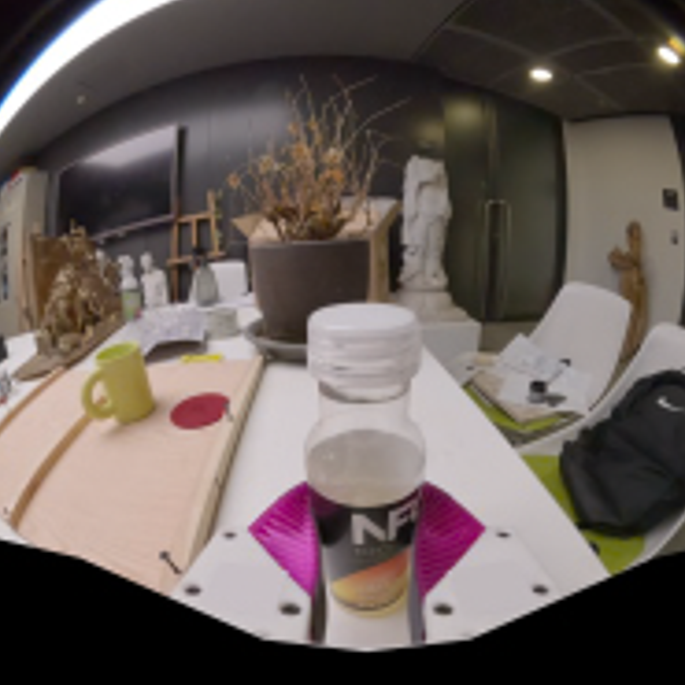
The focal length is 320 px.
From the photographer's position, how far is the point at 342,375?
0.301ft

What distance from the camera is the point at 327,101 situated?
2176 millimetres

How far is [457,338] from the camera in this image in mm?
2195

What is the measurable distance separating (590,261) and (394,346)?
3965 millimetres

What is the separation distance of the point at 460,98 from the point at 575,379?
3.008m

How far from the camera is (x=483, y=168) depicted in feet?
8.757

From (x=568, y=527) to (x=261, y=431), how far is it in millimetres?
344

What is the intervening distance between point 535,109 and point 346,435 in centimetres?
424.3

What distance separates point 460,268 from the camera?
9.812 feet

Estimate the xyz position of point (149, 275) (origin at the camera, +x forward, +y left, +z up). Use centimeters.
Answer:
(211.2, 147.8, 51.9)

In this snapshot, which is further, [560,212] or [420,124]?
[560,212]

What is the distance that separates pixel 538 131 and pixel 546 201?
900mm

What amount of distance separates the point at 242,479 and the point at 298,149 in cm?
63.7

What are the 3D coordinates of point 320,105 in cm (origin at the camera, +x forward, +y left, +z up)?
(217.9, 23.4, 200.8)

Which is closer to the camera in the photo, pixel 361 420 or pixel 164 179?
pixel 361 420

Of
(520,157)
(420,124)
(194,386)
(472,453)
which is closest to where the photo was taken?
(472,453)

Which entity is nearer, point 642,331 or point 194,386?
point 194,386

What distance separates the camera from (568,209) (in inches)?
113.45

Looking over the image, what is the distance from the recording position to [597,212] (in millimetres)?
2480

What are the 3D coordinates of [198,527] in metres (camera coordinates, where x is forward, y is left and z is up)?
(0.204, 0.117, -0.142)

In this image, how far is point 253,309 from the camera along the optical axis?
38.29 inches

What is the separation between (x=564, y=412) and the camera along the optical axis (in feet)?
2.508

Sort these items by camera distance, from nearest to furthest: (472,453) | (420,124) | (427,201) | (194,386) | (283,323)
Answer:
(472,453)
(194,386)
(283,323)
(427,201)
(420,124)
